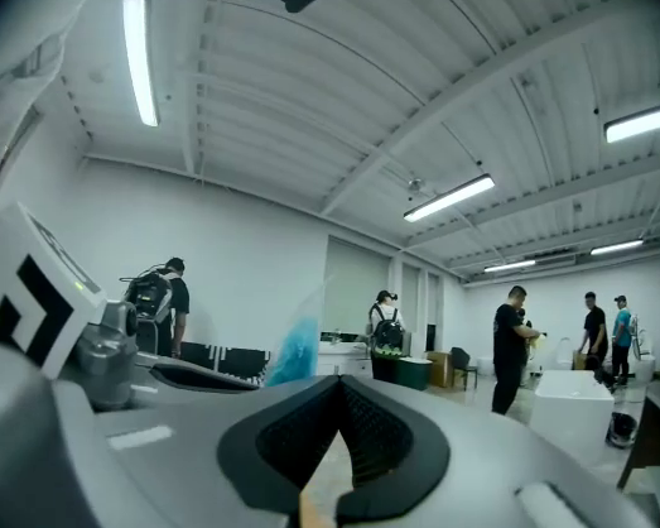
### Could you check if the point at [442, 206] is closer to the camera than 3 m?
yes

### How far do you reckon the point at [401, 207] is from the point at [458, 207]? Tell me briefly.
Estimated: 0.83 m.

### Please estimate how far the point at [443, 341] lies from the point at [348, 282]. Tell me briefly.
About 2.90 m, straight-line.

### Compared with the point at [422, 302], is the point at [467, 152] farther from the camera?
no

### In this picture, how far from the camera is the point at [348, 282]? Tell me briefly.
Estimated at 3.09 m.

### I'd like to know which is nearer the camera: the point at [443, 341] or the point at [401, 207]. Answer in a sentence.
It's the point at [401, 207].

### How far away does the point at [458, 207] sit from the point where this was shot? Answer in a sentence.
It's 2.37 m away.

